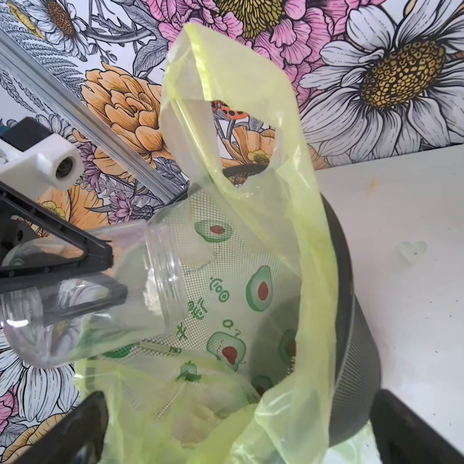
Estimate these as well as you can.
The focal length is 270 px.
gap fingertips the bag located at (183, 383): 20.5 cm
